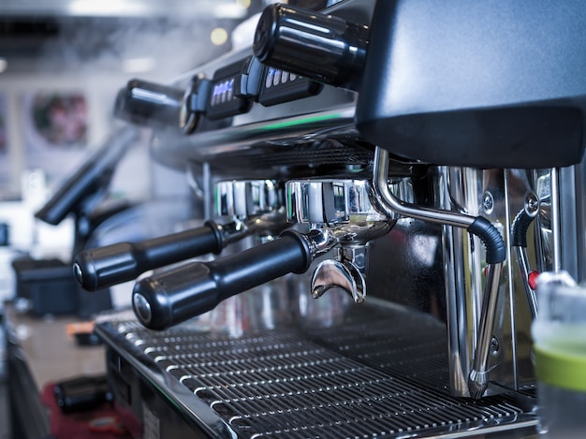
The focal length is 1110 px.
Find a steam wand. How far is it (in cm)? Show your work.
Location: (472, 227)
Edges: (378, 147), (487, 387)
Size in the image = sqrt((487 - 378)**2 + (387 - 147)**2) = 264 px
Real size ~ 17.9 cm
Distance from the camera = focal length * real size / size in the image = 1110 * 17.9 / 264 = 75.3 cm
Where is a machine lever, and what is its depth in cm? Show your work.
Location: (216, 281)
Edges: (134, 311), (310, 247)
Size in the image = sqrt((310 - 134)**2 + (311 - 247)**2) = 187 px
Real size ~ 12.5 cm
Distance from the camera = focal length * real size / size in the image = 1110 * 12.5 / 187 = 74.2 cm
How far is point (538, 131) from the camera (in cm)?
70.5
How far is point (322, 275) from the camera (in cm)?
81.9
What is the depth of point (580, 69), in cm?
70.4
